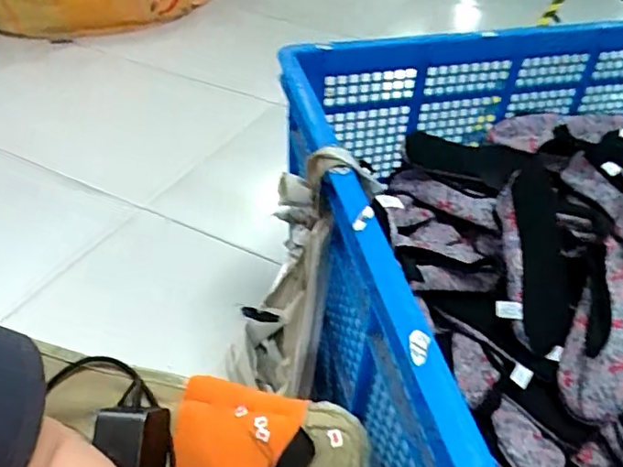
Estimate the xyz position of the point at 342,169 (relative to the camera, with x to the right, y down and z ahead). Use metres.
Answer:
(0.030, -0.062, 0.534)

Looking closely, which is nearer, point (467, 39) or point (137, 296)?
point (467, 39)

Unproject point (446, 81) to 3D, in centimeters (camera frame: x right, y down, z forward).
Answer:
(20.3, -22.9, 82.2)

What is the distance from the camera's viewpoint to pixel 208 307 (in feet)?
4.412

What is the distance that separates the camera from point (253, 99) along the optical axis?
6.005 feet

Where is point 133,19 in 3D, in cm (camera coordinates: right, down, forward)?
(-73.7, -88.6, 229.2)

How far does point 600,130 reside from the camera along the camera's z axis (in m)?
0.908

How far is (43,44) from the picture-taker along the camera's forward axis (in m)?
2.205

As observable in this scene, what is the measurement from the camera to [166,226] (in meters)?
1.315

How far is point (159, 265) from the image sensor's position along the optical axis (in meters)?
1.358

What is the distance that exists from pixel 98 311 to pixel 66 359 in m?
0.993

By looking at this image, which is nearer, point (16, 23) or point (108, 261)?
point (108, 261)

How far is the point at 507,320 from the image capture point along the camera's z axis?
2.369 feet

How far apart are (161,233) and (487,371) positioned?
0.868m

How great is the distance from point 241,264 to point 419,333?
898mm

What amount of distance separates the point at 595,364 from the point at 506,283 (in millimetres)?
145

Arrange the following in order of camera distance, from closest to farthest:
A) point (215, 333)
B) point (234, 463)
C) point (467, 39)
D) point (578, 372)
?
point (234, 463), point (578, 372), point (467, 39), point (215, 333)

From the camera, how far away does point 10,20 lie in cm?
216.0

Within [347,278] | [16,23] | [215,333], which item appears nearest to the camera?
[347,278]

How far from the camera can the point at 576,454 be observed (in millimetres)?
714

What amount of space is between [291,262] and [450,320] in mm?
286

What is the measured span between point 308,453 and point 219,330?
92.3 centimetres

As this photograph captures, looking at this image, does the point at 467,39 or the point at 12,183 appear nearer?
the point at 467,39
